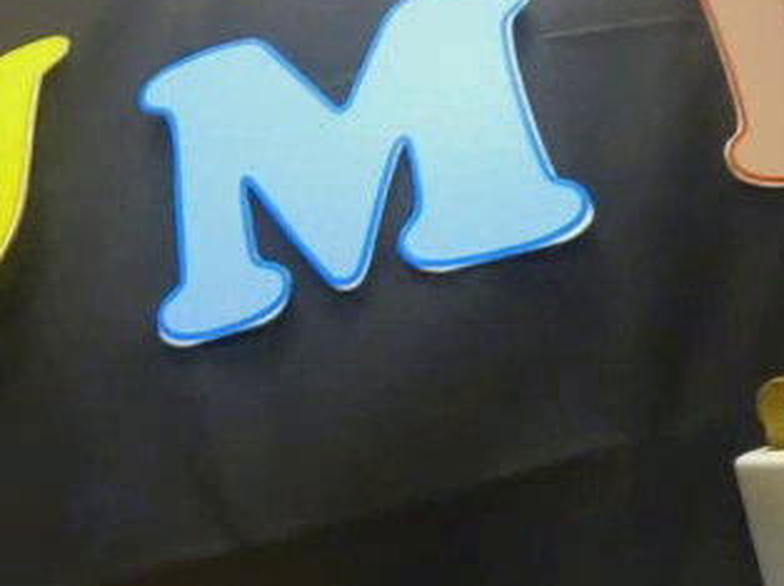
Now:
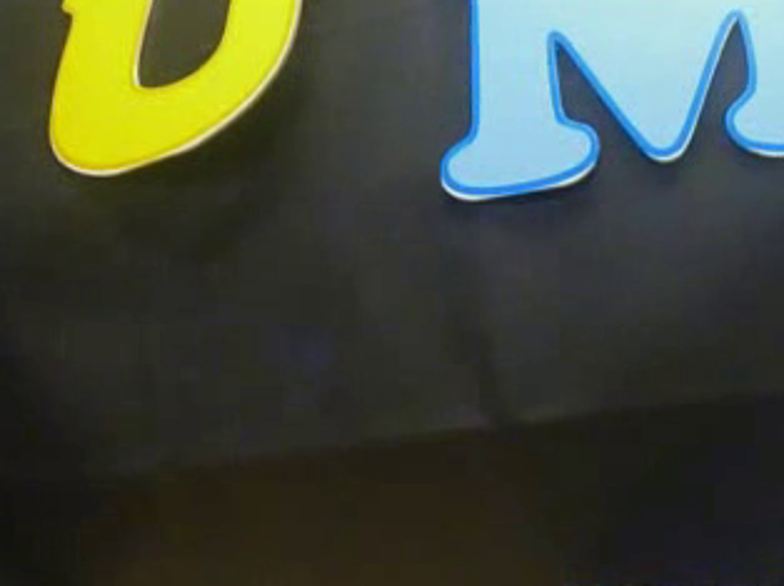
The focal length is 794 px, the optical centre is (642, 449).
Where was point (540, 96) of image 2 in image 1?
[236, 240]
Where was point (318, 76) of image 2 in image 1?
[49, 236]
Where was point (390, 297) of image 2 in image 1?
[129, 439]
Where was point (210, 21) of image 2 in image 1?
out of view
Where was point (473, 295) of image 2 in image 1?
[199, 431]
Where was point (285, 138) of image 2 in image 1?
[28, 296]
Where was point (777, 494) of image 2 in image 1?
[495, 577]
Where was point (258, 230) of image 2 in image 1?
[12, 386]
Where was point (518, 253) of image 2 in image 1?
[233, 388]
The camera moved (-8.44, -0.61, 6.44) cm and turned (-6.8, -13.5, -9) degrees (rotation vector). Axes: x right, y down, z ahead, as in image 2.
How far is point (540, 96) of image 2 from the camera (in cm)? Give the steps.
In image 1: (236, 240)
Lens distortion: too large to triangulate
Depth ~ 59.1 cm
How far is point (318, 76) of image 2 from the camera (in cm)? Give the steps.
In image 1: (49, 236)
Lens distortion: too large to triangulate
Depth ~ 60.1 cm
